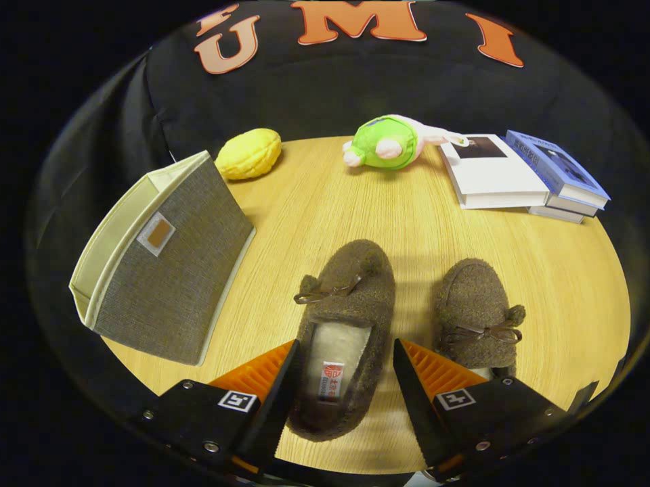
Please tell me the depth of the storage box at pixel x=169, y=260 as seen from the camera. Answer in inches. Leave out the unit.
7.6
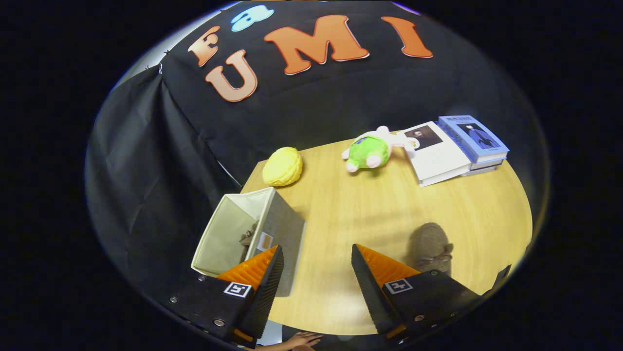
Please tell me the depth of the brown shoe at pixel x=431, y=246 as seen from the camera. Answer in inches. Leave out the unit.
8.0
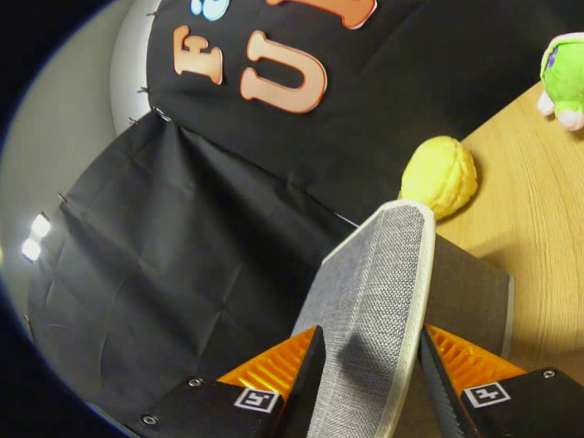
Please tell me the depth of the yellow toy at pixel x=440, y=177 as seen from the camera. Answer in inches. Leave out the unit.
13.7
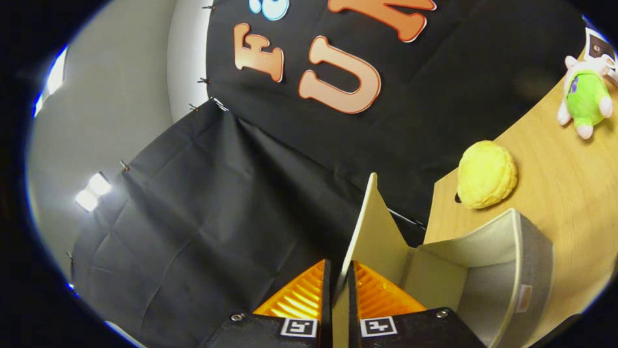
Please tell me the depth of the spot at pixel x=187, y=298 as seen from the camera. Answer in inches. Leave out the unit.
23.7
